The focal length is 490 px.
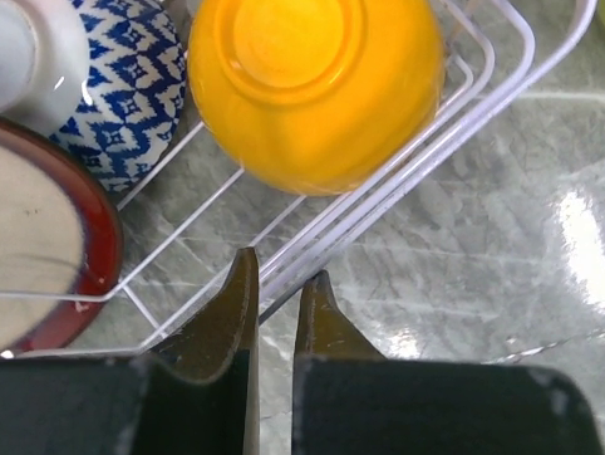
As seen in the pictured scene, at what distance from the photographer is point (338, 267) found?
25.5 centimetres

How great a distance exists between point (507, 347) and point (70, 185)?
21.8 centimetres

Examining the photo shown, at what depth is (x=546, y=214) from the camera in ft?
0.759

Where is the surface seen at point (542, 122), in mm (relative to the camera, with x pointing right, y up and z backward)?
(113, 49, -227)

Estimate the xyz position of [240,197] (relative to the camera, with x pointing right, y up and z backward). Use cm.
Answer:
(-3.3, 1.6, -26.2)

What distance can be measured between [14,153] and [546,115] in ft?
0.757

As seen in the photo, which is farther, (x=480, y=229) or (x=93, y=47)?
(x=480, y=229)

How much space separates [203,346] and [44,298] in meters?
0.194

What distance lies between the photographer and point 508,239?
0.236 m

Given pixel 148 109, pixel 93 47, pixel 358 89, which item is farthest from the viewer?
pixel 148 109

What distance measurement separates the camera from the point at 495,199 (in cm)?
23.6

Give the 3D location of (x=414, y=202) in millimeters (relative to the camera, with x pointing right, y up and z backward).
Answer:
(56, 12, -243)

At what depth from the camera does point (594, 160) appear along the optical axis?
0.737 ft

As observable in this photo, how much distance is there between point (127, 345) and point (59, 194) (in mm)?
109

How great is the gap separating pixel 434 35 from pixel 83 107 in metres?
0.145

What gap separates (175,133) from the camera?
0.265 meters

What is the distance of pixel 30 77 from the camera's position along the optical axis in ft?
0.630

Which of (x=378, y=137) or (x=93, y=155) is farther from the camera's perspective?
(x=93, y=155)

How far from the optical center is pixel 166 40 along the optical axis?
0.716 ft

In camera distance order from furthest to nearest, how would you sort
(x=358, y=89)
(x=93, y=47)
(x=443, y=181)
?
(x=443, y=181) → (x=93, y=47) → (x=358, y=89)

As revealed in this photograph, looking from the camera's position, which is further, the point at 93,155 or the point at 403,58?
the point at 93,155

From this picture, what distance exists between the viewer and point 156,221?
27.3 cm

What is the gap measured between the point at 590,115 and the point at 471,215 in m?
0.071
